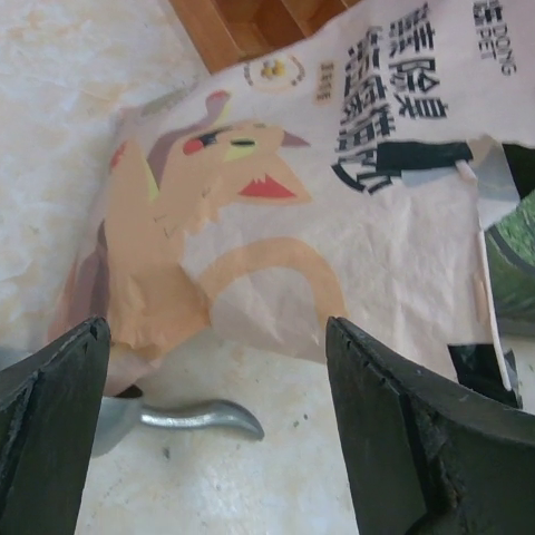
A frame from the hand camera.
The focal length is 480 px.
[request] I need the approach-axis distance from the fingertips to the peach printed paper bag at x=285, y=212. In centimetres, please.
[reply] 7.2 cm
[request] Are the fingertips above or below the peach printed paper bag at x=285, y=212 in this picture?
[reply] below
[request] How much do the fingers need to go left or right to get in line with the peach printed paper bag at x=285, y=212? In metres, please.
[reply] right 0.030 m
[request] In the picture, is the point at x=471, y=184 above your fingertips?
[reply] yes
